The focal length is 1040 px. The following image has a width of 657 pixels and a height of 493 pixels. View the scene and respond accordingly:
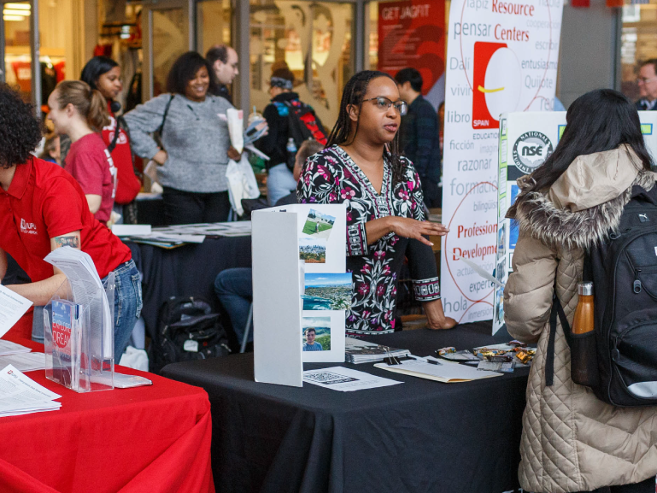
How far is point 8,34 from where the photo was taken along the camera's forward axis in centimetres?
1010

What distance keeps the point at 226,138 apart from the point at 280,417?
3721 millimetres

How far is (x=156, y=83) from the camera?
1144 centimetres

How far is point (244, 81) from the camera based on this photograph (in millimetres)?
11468

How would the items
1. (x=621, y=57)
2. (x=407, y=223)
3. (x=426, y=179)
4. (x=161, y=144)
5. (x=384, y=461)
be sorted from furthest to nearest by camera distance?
(x=621, y=57), (x=426, y=179), (x=161, y=144), (x=407, y=223), (x=384, y=461)

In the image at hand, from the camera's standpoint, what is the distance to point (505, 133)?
11.0ft

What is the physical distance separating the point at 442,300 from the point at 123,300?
1.16 meters

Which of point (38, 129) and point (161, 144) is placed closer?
point (38, 129)

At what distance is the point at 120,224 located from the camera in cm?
568

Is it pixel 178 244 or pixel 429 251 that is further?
pixel 178 244

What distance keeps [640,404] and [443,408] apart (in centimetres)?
47

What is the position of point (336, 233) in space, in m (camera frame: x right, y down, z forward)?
(0.02, -0.03, 2.74)

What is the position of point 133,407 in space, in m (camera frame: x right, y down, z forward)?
(-0.44, 0.36, 2.33)

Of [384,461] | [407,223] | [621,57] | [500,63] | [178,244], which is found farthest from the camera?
[621,57]

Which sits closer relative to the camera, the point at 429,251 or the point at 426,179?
the point at 429,251

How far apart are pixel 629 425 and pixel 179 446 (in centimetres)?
105

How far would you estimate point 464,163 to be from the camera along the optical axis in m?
3.79

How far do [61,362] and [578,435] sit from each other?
4.09 feet

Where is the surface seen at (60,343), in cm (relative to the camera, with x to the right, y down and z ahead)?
(-66, 24, 253)

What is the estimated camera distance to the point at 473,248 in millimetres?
3923

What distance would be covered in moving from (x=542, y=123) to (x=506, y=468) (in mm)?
1234

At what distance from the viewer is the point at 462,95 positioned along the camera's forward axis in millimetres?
3759

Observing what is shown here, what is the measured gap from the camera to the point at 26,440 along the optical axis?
2180mm
